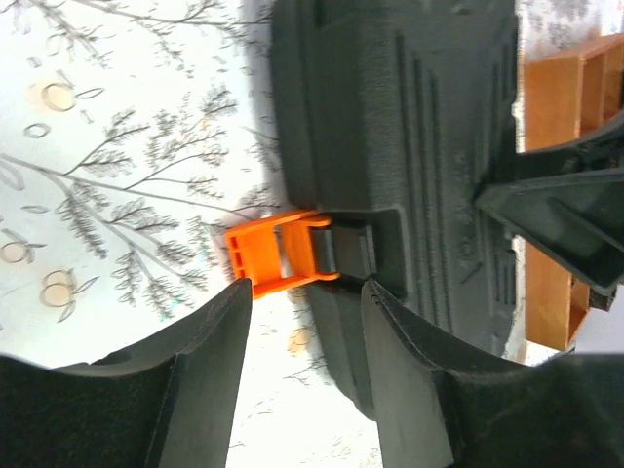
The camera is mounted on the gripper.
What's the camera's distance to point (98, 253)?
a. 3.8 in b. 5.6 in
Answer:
b
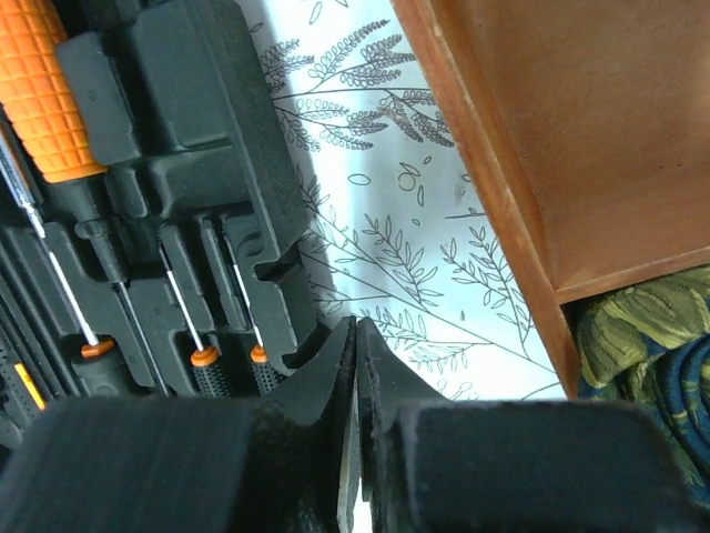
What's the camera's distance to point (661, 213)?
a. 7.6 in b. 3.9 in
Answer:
b
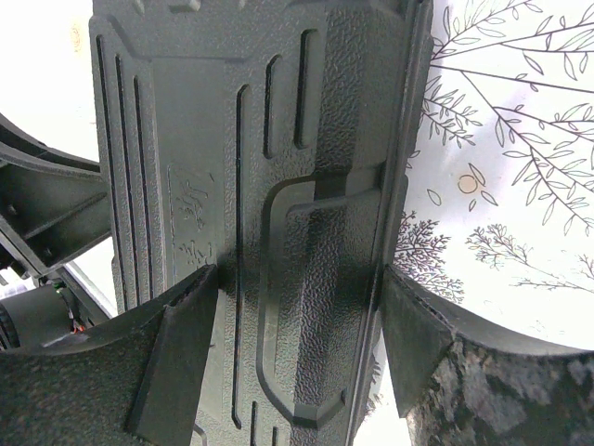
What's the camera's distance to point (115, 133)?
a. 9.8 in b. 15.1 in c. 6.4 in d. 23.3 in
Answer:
c
